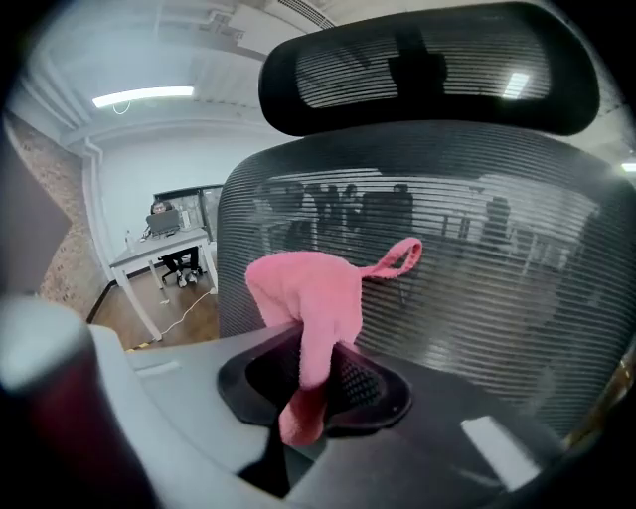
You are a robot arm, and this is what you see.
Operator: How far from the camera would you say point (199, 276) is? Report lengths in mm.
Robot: Around 1796mm.
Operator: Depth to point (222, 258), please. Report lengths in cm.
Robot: Around 18.2cm.
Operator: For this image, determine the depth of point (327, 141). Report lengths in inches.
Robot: Around 5.2in.
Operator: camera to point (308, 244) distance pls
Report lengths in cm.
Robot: Around 13.7cm.
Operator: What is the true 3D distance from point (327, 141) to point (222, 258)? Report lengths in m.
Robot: Around 0.192m.
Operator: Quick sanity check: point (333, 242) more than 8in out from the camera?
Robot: No.
